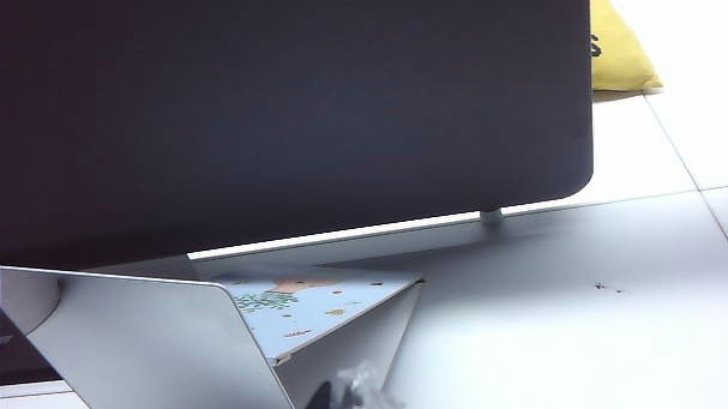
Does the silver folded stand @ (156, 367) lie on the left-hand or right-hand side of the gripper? Left
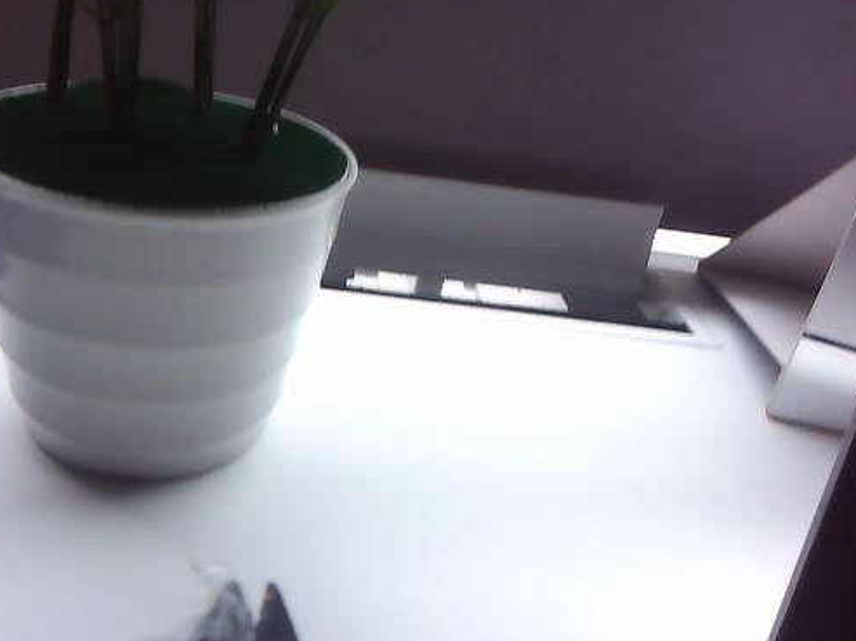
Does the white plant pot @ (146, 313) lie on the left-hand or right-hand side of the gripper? Left
